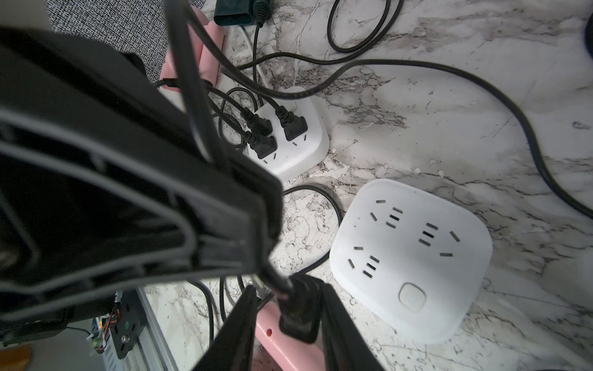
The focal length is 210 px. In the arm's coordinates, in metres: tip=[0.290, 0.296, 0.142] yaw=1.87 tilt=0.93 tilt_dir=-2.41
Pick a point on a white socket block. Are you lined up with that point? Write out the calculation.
White socket block: at (410, 254)
Spot straight below the gripper: (353, 280)
Offset right in the picture: about 0.053 m
Offset up in the picture: about 0.021 m
Picture right, in the arm's axes = (cos(yaw), sin(yaw)) = (cos(1.87), sin(1.87)) = (-0.295, 0.956)
Picture up, in the arm's axes = (-sin(yaw), cos(yaw)) = (-0.956, -0.295)
Move = offset right * picture right + offset up * picture up = 0.053 * (-0.295, 0.956) + 0.021 * (-0.956, -0.295) = (-0.036, 0.044) m
Goal = tip + move = (0.290, 0.296) + (-0.036, 0.044) = (0.254, 0.340) m
Length of the move = sqrt((-0.036)^2 + 0.044^2) = 0.057 m
Lined up (within 0.02 m)? 0.057 >= 0.02, so no
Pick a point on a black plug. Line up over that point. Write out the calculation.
Black plug: at (293, 122)
Spot straight below the gripper: (353, 280)
Offset right in the picture: about -0.037 m
Offset up in the picture: about 0.144 m
Picture right, in the arm's axes = (cos(yaw), sin(yaw)) = (cos(1.87), sin(1.87)) = (-0.295, 0.956)
Picture up, in the arm's axes = (-sin(yaw), cos(yaw)) = (-0.956, -0.295)
Move = offset right * picture right + offset up * picture up = -0.037 * (-0.295, 0.956) + 0.144 * (-0.956, -0.295) = (-0.127, -0.078) m
Goal = tip + move = (0.290, 0.296) + (-0.127, -0.078) = (0.163, 0.218) m
Length of the move = sqrt((-0.127)^2 + (-0.078)^2) = 0.149 m
Already lined up (within 0.02 m)? 0.149 >= 0.02, so no
